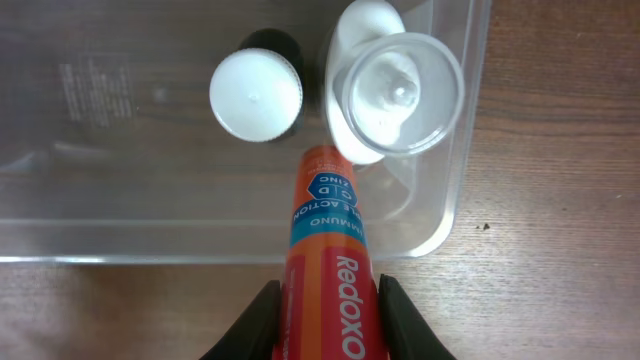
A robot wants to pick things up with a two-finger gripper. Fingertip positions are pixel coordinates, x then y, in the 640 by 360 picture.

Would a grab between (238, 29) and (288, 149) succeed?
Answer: Yes

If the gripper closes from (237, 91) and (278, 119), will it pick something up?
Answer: No

